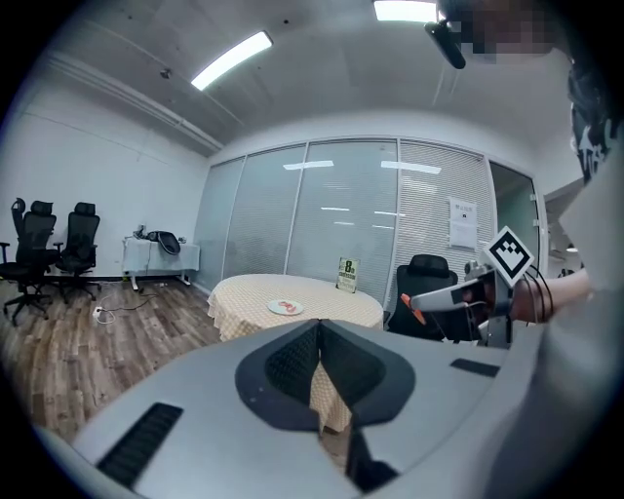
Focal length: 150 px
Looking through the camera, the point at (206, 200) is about 2.3 metres away.
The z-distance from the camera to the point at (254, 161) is 2.0 metres.
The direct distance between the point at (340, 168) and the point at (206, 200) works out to 2.5 metres.
